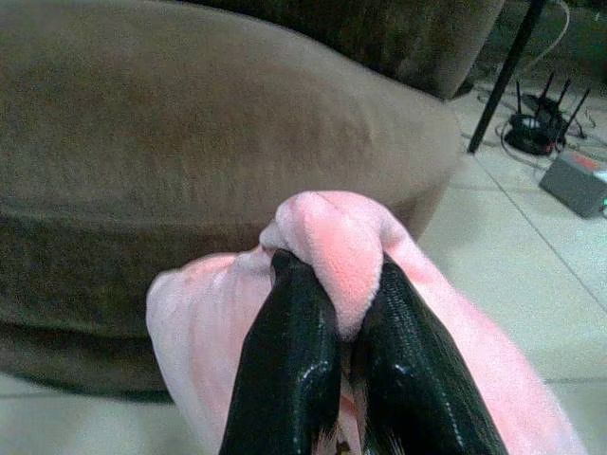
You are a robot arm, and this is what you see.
**I'm checking: point (38, 405) further than 100cm from the camera?**
no

**I'm checking: point (416, 343) further than 3cm from the camera?**
yes

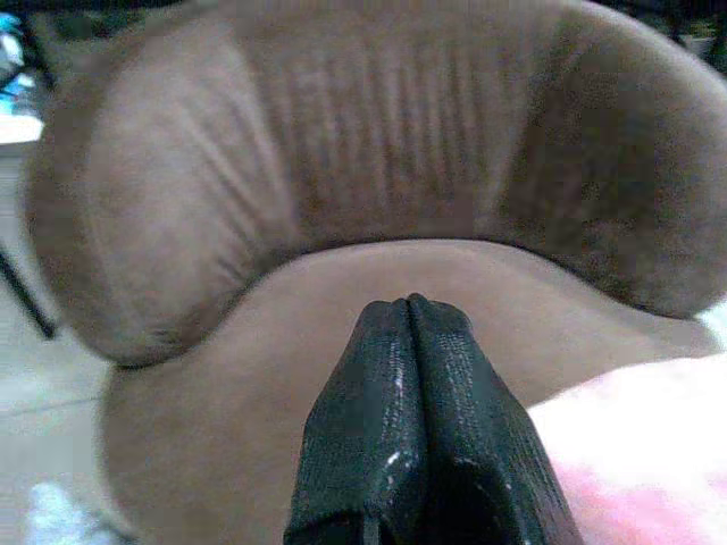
**I'm checking: the sofa seat seen at (340, 307) further than 34cm from the camera?**
yes

**I'm checking: point (151, 278) further than 87cm from the camera?**
no

